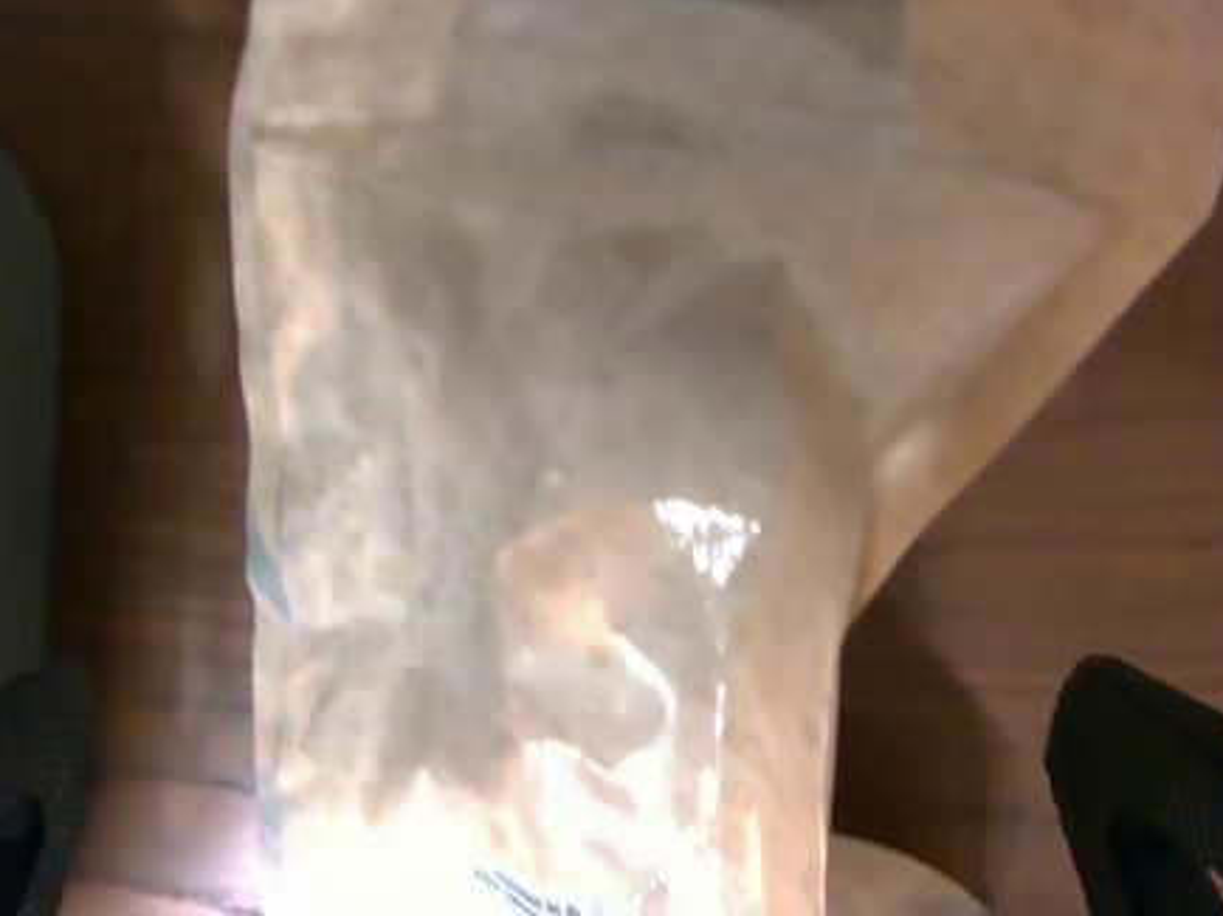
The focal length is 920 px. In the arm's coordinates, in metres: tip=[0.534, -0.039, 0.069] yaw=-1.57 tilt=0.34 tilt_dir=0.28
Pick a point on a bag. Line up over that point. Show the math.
Bag: at (714, 193)
Spot straight below the gripper: (598, 621)
Gap right in the image ≈ 0.016 m
Gap up in the image ≈ 0.062 m
Image right, in the arm's axes = (cos(yaw), sin(yaw)) = (cos(-1.57), sin(-1.57)) = (0.001, -1.000)
Image up, in the arm's axes = (-sin(yaw), cos(yaw)) = (1.000, 0.001)
Move = gap right × image right + gap up × image up = 0.016 × (0.001, -1.000) + 0.062 × (1.000, 0.001) = (0.062, -0.016) m
New position = tip + move = (0.534, -0.039) + (0.062, -0.016) = (0.596, -0.055) m
Length of the move = √(0.062² + (-0.016)²) = 0.064 m
Lined up before moving (within 0.02 m)? 0.064 ≥ 0.02, so no
